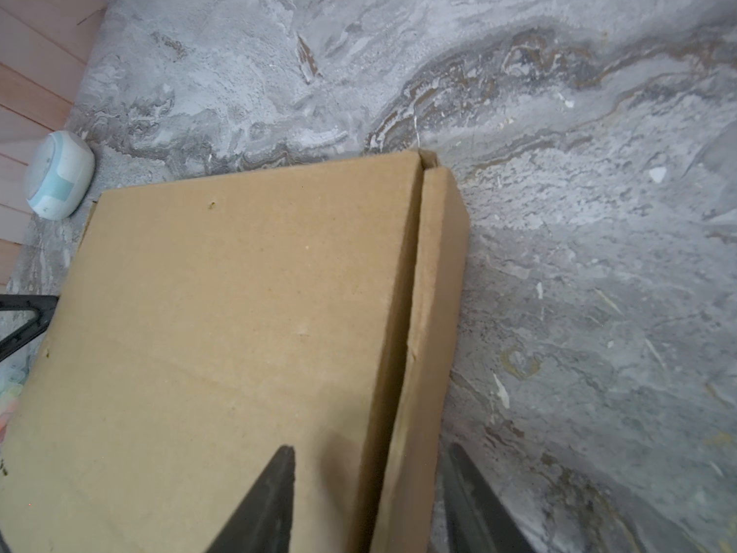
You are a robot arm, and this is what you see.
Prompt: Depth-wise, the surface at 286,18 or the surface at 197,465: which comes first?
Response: The surface at 197,465

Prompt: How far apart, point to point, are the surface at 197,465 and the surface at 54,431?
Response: 14.2 centimeters

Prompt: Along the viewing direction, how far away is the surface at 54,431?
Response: 20.3 centimeters

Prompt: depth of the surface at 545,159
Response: 14.8 centimeters

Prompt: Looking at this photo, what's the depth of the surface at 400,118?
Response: 19.3 centimeters

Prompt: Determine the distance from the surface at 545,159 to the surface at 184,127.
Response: 32.0 centimeters

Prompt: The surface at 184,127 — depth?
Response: 31.8 centimeters

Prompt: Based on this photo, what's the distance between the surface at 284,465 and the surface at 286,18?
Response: 31.3 centimeters

